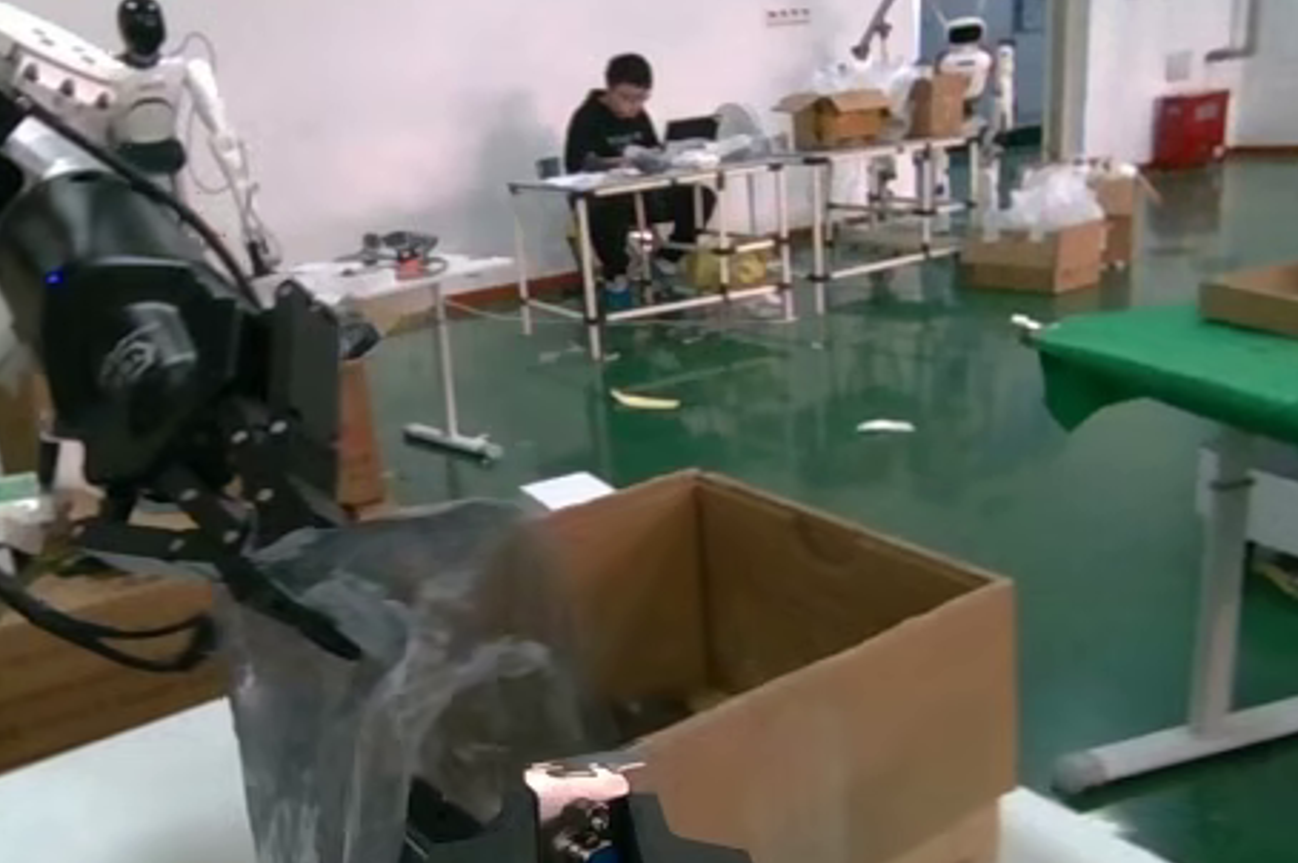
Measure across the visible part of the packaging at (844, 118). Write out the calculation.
True span: about 38.9 cm
Edge pixels: (794, 123), (888, 114)
Span in the image = sqrt((888 - 794)^2 + (123 - 114)^2) = 94 px
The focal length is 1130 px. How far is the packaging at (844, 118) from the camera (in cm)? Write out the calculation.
Distance from the camera = focal length * true span / span in the image = 1130 * 38.9 / 94 = 467.6 cm
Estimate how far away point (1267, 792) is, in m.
1.604
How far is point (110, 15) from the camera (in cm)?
440.9
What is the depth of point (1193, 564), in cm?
235.2
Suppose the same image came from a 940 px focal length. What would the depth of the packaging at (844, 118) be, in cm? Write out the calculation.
Distance from the camera = focal length * true span / span in the image = 940 * 38.9 / 94 = 389.0 cm
